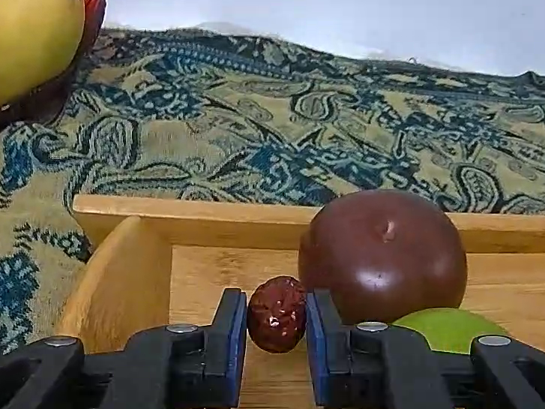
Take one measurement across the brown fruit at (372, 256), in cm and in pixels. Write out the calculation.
True size ≈ 6.2 cm
Edges: (298, 259), (464, 253)
Size in the image = √((464 − 298)² + (259 − 253)²) = 166 px
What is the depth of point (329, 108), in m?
0.39
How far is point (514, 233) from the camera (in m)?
0.26
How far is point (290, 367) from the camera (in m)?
0.19
